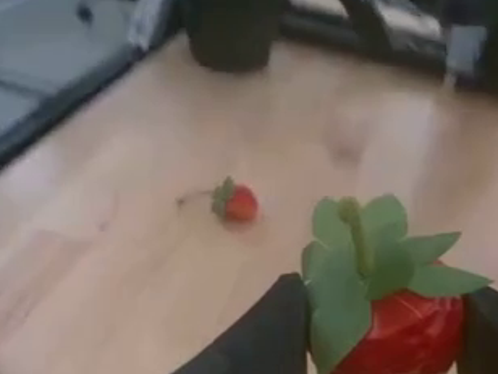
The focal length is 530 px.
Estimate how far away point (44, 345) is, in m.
0.267
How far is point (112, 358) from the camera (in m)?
0.268
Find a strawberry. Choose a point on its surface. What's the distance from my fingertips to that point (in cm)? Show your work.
Where the fingertips would meet: at (378, 314), depth: about 10.9 cm
Strawberry: at (385, 292), depth: about 9.0 cm
Forward = object depth - fingertip depth = 9.0 - 10.9 = -1.9 cm
Right of the fingertips: about -0.1 cm
Down from the fingertips: about -0.7 cm
Straight-line distance = sqrt(forward^2 + right^2 + down^2) = sqrt((-1.9)^2 + (-0.1)^2 + (-0.7)^2) = 2.0 cm
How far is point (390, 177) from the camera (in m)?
0.428
